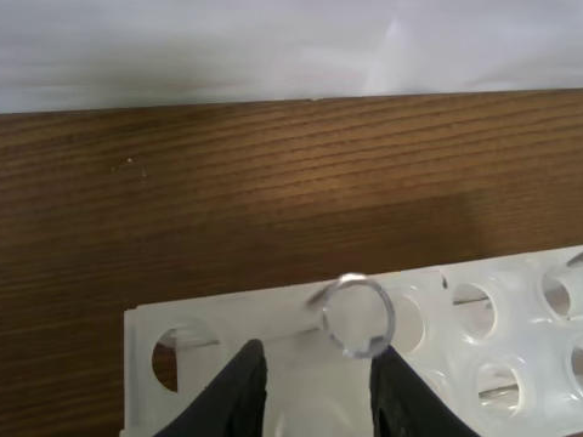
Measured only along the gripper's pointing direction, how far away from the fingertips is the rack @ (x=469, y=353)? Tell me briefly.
The rack @ (x=469, y=353): 1.5 cm.
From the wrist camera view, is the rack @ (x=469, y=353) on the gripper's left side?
No.
